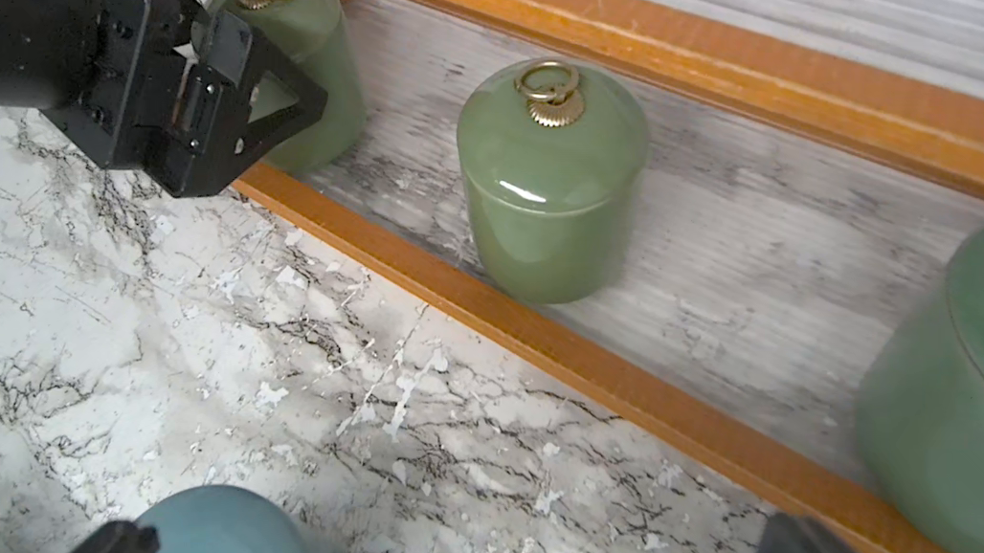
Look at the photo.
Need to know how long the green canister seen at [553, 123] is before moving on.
About 95 mm.
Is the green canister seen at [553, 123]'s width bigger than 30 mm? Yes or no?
Yes.
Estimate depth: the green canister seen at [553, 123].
About 238 mm.
